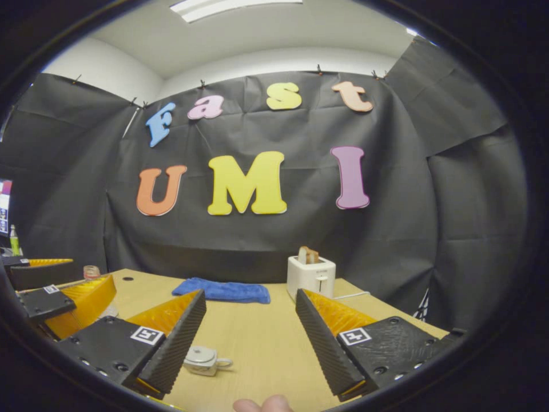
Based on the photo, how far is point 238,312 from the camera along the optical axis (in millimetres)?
469

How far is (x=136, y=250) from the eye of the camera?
0.748m

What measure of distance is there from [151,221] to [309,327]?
94.7 cm

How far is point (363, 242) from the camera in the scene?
706 mm

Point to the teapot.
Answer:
(203, 360)

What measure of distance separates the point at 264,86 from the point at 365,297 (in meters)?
1.366

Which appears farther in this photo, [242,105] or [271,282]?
[242,105]

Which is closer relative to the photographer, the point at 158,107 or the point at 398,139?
the point at 398,139

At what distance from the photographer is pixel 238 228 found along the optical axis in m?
0.767

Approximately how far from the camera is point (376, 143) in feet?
2.371

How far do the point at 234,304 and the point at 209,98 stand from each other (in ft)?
4.308

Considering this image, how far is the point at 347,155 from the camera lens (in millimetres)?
719

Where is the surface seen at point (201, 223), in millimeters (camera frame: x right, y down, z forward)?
(-331, 90, 777)

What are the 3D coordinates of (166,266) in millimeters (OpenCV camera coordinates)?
(-523, 338, 733)

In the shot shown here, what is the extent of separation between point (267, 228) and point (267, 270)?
209 mm

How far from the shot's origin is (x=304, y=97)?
87.6 centimetres

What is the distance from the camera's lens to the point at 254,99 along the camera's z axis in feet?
3.019

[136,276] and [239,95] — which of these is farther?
[239,95]
